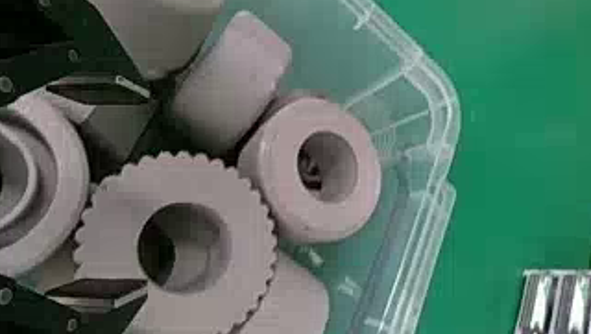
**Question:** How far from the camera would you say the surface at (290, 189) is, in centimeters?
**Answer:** 25.7

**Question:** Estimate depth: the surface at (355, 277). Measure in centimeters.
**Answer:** 27.3

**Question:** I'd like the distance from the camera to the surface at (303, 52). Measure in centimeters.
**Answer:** 31.7

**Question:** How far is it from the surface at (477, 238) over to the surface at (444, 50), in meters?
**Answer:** 0.247

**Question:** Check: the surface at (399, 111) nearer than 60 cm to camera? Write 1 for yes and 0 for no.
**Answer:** 1

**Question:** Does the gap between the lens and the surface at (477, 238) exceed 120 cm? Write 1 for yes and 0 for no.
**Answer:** 0

